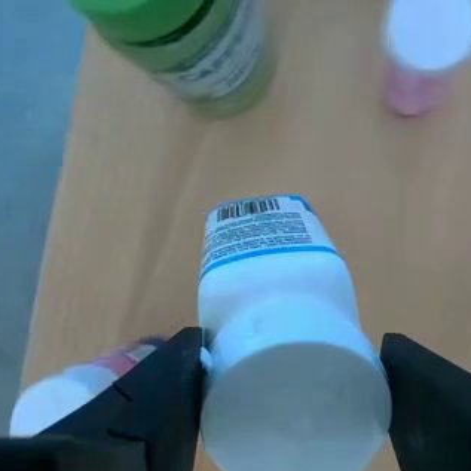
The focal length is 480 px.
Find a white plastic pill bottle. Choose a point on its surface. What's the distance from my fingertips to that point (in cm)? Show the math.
Where the fingertips would meet: pixel (300, 356), depth ≈ 11.0 cm
White plastic pill bottle: pixel (297, 401), depth ≈ 9.0 cm
Forward = object depth - fingertip depth = 9.0 - 11.0 = -2.0 cm
Right of the fingertips ≈ -0.2 cm
Down from the fingertips ≈ 0.5 cm
Total distance = √(forward² + right² + down²) = √((-2.0)² + (-0.2)² + 0.5²) = 2.1 cm
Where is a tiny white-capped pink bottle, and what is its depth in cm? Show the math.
Position in the image: (433, 28)
Edges: (387, 57), (470, 57)
Size in the image = 470 - 387 = 83 px
Real size ≈ 2.4 cm
Depth = focal length × real size / size in the image = 480 × 2.4 / 83 = 13.9 cm
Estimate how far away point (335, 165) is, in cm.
20.7
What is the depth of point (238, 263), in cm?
11.6
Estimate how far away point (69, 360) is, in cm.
23.5
